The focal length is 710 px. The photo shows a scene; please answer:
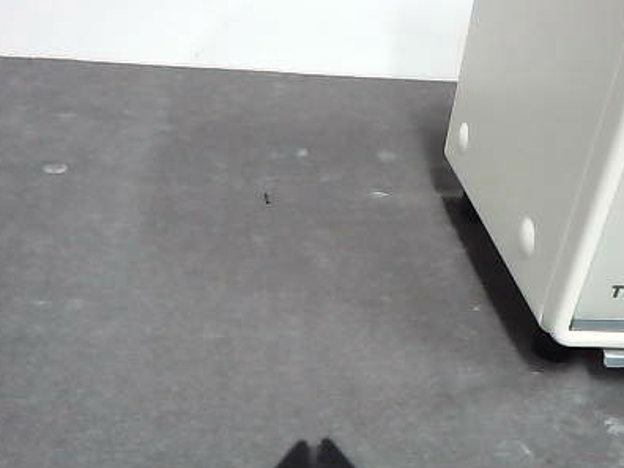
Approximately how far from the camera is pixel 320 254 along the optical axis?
419 mm

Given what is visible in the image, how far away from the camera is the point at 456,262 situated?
42.2cm

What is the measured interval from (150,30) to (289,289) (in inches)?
15.96

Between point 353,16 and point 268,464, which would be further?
point 353,16

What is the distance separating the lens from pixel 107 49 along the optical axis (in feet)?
2.294

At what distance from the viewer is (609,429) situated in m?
0.306

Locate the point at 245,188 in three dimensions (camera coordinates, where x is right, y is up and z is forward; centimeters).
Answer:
(-4.5, 3.1, 48.9)

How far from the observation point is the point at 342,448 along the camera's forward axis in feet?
0.935

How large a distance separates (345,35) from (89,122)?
0.891ft

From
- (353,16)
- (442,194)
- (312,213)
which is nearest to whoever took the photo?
(312,213)

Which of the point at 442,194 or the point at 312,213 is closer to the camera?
the point at 312,213

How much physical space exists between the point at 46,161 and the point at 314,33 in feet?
1.028

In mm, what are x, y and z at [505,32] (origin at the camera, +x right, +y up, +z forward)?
(100, 104, 380)

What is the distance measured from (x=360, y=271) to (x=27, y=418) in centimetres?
19.3

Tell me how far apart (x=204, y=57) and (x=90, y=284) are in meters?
0.391

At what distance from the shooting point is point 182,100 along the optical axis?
63.1 cm

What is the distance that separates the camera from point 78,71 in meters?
0.674

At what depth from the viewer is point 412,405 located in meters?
0.310

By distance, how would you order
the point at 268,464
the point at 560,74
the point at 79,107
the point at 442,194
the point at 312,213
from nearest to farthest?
1. the point at 268,464
2. the point at 560,74
3. the point at 312,213
4. the point at 442,194
5. the point at 79,107

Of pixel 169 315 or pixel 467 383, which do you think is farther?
pixel 169 315

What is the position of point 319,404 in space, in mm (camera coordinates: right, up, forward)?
(3, -74, 307)

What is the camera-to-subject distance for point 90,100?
61.3 cm

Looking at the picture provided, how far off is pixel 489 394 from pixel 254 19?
0.486m
